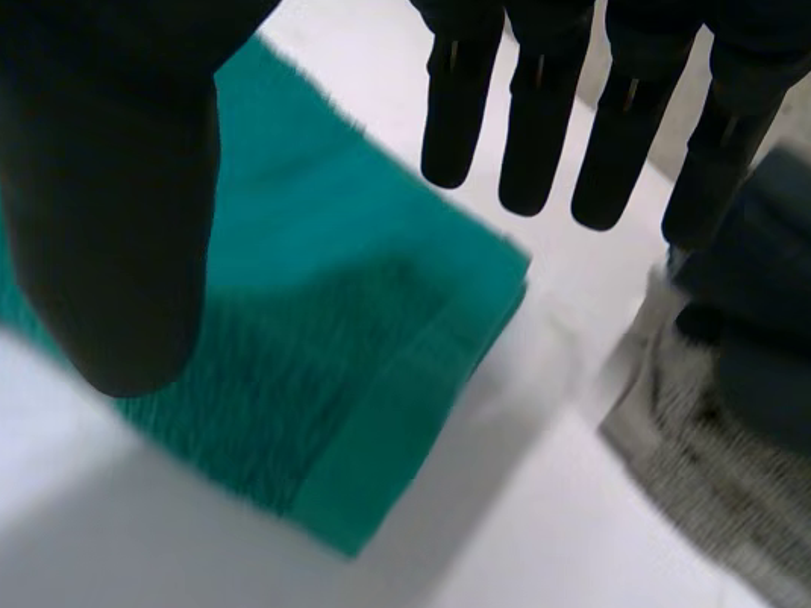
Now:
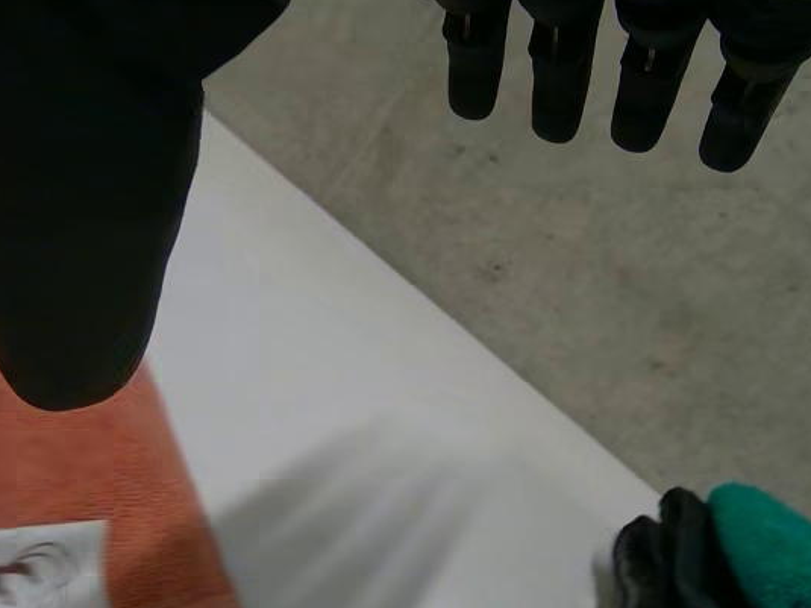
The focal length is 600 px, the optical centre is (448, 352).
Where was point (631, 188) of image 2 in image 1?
out of view
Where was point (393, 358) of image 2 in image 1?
hidden
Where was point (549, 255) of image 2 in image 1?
out of view
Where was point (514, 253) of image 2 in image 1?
out of view
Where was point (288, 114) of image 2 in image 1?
out of view
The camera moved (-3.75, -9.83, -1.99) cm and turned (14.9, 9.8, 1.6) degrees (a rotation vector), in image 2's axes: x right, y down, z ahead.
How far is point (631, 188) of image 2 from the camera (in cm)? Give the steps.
In image 1: out of view, so can't triangulate
Depth by eye ~ 60.5 cm
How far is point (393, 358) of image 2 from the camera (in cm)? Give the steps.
In image 1: hidden, so can't triangulate
Depth by eye ~ 49.1 cm
